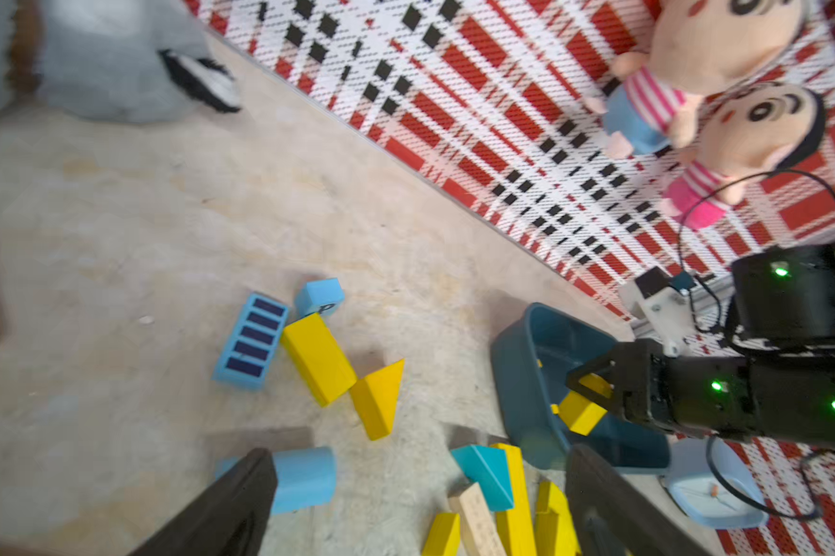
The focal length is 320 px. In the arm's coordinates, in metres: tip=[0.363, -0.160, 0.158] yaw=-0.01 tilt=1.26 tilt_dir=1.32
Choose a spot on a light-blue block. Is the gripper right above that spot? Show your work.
Light-blue block: pixel (302, 478)
Spot straight below the gripper: (280, 514)
Offset right in the image ≈ 0.006 m
Offset up in the image ≈ 0.016 m
Image right, in the arm's axes = (cos(yaw), sin(yaw)) = (cos(-0.01), sin(-0.01)) = (1.000, -0.010)
Image up, in the arm's axes = (-sin(yaw), cos(yaw)) = (0.010, 1.000)
Move = offset right · image right + offset up · image up = 0.006 · (1.000, -0.010) + 0.016 · (0.010, 1.000) = (0.006, 0.016) m
Target = tip + move = (0.363, -0.160) + (0.006, 0.016) = (0.369, -0.144) m
Distance to move = √(0.006² + 0.016²) = 0.017 m
Lined up (within 0.02 m)? 0.017 < 0.02, so yes
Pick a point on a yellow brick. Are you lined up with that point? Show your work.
Yellow brick: pixel (317, 364)
Spot straight below the gripper: (280, 514)
Offset right in the image ≈ 0.004 m
Offset up in the image ≈ 0.085 m
Image right, in the arm's axes = (cos(yaw), sin(yaw)) = (cos(-0.01), sin(-0.01)) = (1.000, -0.010)
Image up, in the arm's axes = (-sin(yaw), cos(yaw)) = (0.010, 1.000)
Move = offset right · image right + offset up · image up = 0.004 · (1.000, -0.010) + 0.085 · (0.010, 1.000) = (0.005, 0.085) m
Target = tip + move = (0.363, -0.160) + (0.005, 0.085) = (0.368, -0.075) m
Distance to move = √(0.005² + 0.085²) = 0.085 m
Lined up (within 0.02 m)? 0.085 ≥ 0.02, so no
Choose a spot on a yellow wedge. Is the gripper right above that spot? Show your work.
Yellow wedge: pixel (378, 400)
Spot straight below the gripper: (280, 514)
Offset right in the image ≈ 0.050 m
Offset up in the image ≈ 0.068 m
Image right, in the arm's axes = (cos(yaw), sin(yaw)) = (cos(-0.01), sin(-0.01)) = (1.000, -0.010)
Image up, in the arm's axes = (-sin(yaw), cos(yaw)) = (0.010, 1.000)
Move = offset right · image right + offset up · image up = 0.050 · (1.000, -0.010) + 0.068 · (0.010, 1.000) = (0.051, 0.068) m
Target = tip + move = (0.363, -0.160) + (0.051, 0.068) = (0.414, -0.092) m
Distance to move = √(0.051² + 0.068²) = 0.085 m
Lined up (within 0.02 m)? 0.085 ≥ 0.02, so no
